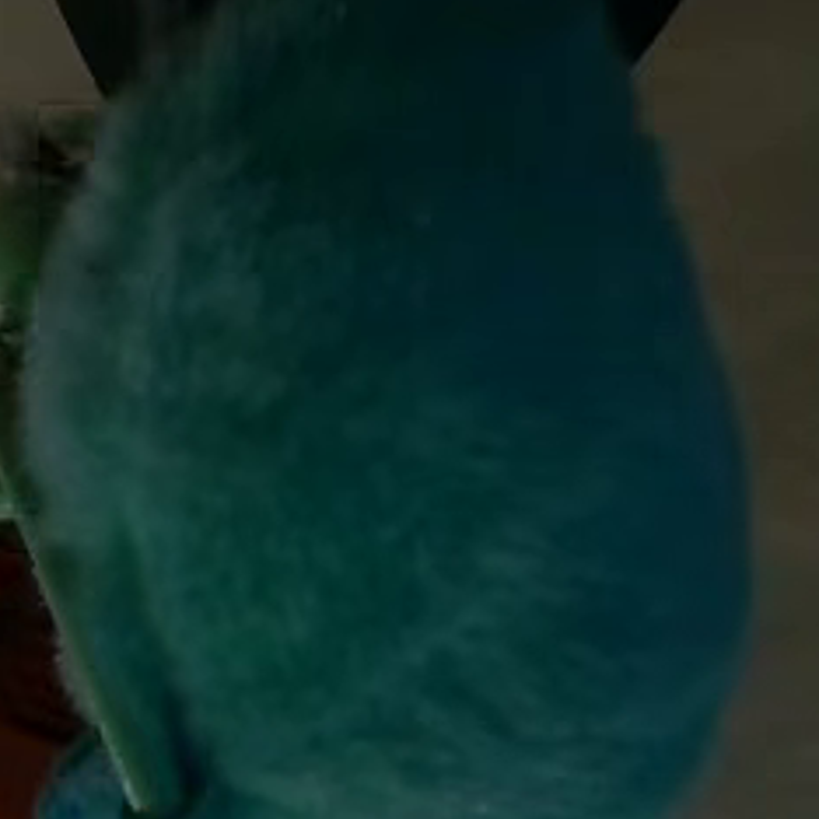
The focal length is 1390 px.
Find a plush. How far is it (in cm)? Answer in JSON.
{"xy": [383, 439], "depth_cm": 6.3}
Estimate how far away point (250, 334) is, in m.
0.065
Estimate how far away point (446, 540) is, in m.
0.064
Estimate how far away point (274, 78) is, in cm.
6.6
